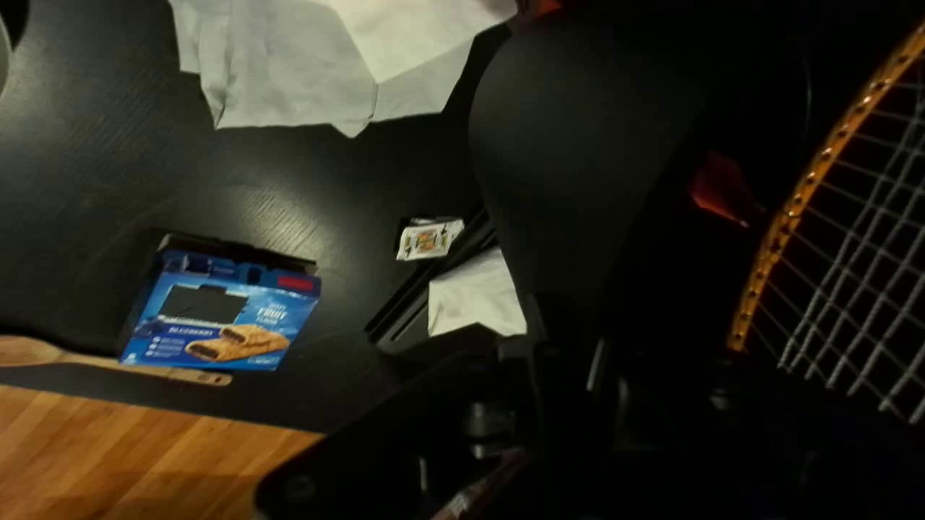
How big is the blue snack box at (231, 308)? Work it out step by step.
Real size ≈ 19.8 cm
Opposite edges: (140, 298), (307, 318)
Apparent size = √((307 - 140)² + (318 - 298)²) = 168 px
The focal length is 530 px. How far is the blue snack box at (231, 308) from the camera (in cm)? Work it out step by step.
Distance from the camera = focal length · real size / apparent size = 530 · 19.8 / 168 = 62.5 cm
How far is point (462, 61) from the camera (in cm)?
60.1
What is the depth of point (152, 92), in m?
0.492
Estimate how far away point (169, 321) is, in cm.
61.5
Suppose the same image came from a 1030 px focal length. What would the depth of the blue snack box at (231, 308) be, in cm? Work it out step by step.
Distance from the camera = focal length · real size / apparent size = 1030 · 19.8 / 168 = 121.4 cm
